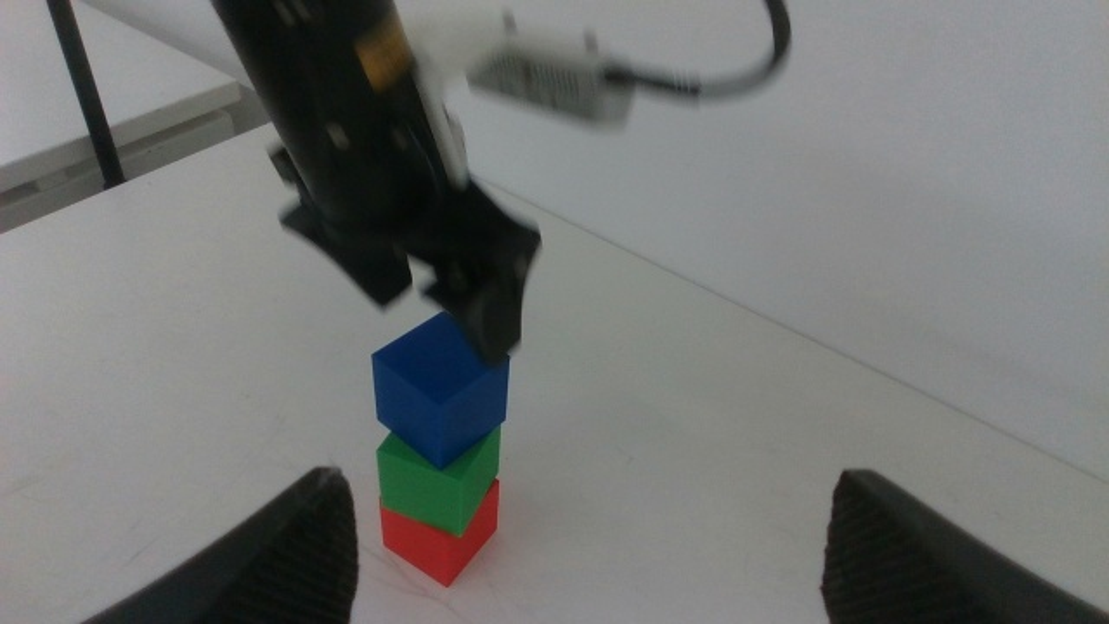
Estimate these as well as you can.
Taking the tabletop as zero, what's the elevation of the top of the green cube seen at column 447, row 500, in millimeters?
~96mm
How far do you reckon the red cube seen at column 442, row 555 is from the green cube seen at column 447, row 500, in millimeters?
~50mm
